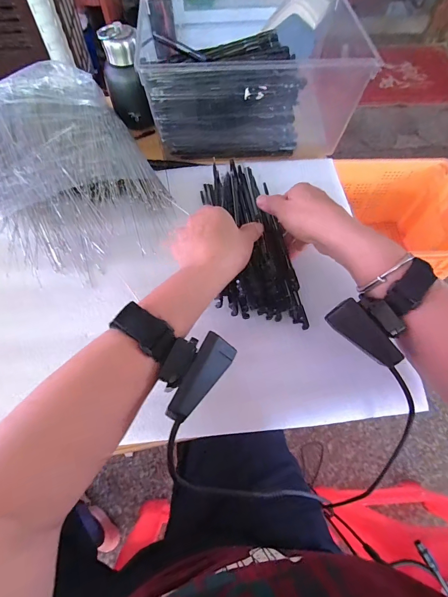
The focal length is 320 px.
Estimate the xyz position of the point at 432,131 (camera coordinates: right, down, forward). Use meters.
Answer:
(1.064, -0.850, 1.655)

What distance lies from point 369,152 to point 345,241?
1.629 m

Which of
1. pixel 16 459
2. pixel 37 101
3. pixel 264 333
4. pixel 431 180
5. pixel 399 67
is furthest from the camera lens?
pixel 399 67

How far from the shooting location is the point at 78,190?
15.91 inches

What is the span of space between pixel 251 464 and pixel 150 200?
14.67 inches

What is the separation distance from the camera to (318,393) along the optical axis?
1.108 feet

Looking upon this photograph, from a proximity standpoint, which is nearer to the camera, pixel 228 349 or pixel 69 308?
pixel 228 349

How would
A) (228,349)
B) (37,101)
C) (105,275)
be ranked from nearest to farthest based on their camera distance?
1. (228,349)
2. (105,275)
3. (37,101)

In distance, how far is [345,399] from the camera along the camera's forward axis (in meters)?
0.338

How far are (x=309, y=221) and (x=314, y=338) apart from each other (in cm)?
12.6

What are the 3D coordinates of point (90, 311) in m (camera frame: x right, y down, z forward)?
(-0.156, 0.015, 0.380)

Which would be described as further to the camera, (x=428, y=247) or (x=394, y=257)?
(x=428, y=247)

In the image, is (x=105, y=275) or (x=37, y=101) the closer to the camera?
(x=105, y=275)

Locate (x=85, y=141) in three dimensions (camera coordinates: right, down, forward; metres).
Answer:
(-0.189, -0.213, 0.442)

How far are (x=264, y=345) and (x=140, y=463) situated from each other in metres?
0.765

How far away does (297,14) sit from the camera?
767 mm

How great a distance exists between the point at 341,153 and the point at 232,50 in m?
1.462

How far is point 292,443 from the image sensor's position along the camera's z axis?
1.017 metres

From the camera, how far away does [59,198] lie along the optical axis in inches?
15.76

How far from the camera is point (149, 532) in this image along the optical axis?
606 mm

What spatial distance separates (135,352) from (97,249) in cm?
21.2

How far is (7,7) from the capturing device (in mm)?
869

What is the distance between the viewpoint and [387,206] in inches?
54.10
